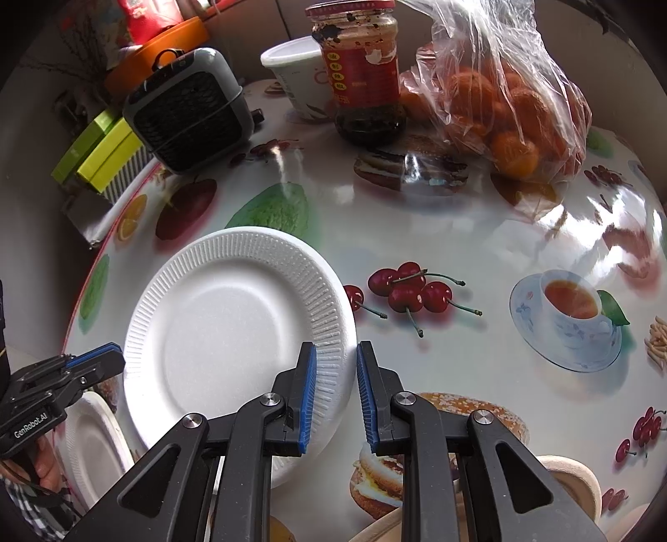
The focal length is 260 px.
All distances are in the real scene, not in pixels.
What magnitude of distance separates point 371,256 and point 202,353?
12.7 cm

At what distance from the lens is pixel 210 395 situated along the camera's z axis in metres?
0.137

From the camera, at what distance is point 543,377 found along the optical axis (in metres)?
0.102

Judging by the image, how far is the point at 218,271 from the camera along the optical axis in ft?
0.553

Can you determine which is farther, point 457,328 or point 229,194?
point 229,194

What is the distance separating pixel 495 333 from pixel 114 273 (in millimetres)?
366

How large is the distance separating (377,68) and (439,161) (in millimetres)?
91

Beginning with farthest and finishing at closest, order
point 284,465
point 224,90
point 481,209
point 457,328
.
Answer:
point 224,90 > point 481,209 > point 457,328 > point 284,465

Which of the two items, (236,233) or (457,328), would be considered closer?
(457,328)

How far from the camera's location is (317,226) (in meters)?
0.176

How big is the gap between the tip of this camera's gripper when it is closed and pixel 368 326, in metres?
0.025

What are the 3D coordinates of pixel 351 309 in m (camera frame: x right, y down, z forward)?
(0.010, 0.014, 0.134)

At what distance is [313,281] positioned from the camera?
143 millimetres

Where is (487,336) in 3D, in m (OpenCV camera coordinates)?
(0.086, 0.030, 0.122)

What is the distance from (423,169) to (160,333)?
0.788 feet

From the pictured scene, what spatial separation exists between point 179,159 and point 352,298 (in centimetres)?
24.3

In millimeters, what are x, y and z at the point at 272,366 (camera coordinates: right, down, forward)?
(-35, 47, 138)

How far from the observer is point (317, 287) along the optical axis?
0.141 meters

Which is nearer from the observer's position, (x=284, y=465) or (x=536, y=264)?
(x=284, y=465)

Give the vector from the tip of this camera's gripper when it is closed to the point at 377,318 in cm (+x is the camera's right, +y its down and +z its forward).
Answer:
(2.4, -1.7, 1.2)

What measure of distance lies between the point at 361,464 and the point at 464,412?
0.197ft

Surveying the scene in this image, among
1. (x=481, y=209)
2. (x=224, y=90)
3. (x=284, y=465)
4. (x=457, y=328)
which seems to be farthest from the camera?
(x=224, y=90)

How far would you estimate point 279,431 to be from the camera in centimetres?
6.7

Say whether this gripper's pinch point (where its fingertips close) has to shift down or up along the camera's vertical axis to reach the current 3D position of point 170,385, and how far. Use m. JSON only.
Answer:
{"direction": "down", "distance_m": 0.035}

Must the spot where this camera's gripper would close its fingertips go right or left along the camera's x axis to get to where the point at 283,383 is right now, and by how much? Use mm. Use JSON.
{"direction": "left", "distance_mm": 20}

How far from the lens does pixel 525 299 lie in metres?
0.124

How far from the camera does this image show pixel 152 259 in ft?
0.686
